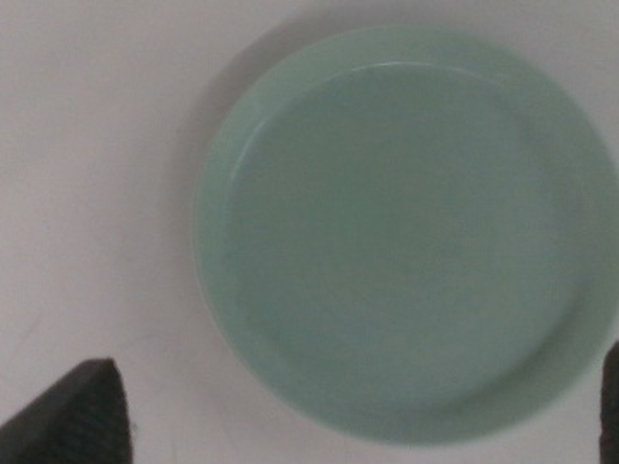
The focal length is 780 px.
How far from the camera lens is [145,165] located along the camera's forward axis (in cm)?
35.3

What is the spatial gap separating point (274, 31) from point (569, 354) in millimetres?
210

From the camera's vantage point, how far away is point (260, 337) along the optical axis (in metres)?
0.328

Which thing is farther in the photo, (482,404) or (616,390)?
(482,404)

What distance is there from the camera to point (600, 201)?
0.370 m

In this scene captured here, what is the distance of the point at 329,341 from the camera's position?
33.7cm

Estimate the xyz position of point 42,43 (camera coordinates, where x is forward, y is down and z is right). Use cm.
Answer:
(36.7, -8.7, -12.4)

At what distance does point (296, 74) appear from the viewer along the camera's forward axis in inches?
14.60

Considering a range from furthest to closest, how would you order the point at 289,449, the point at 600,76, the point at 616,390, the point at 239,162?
the point at 600,76
the point at 239,162
the point at 289,449
the point at 616,390

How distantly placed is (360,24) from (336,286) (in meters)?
0.140

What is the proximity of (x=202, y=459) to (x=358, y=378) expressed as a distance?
0.236ft

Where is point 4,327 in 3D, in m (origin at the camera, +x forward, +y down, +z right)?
(0.326, 0.039, -0.124)

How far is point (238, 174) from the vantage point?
353 mm

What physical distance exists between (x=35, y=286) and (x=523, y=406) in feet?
0.695

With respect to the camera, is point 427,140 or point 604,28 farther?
point 604,28

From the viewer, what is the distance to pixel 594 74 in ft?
1.303

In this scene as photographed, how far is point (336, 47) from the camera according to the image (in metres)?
0.373
